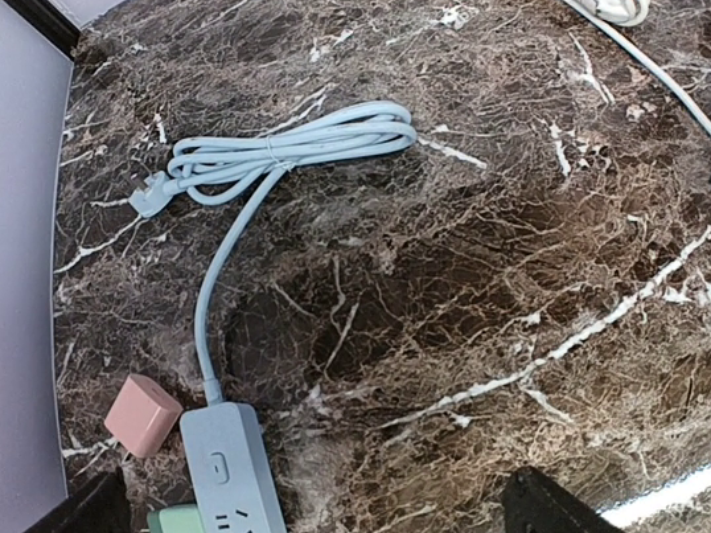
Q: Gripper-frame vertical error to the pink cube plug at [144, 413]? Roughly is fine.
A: down by 11 cm
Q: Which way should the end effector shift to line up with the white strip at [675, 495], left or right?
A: right
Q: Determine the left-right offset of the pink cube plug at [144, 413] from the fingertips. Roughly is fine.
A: left by 11 cm
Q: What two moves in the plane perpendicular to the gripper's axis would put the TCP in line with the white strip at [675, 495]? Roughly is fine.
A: right by 21 cm; down by 11 cm
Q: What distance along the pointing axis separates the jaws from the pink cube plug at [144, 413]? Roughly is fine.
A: 14 cm
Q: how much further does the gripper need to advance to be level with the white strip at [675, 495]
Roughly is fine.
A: 5 cm
